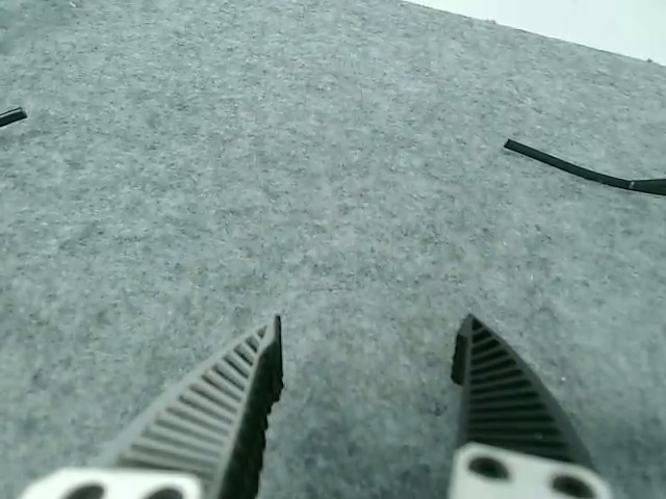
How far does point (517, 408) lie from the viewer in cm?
8.7

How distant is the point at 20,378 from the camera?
154mm

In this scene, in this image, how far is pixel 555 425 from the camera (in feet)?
0.270

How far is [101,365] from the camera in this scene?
0.522ft

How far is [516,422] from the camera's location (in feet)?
0.273

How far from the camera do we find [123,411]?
0.453 feet
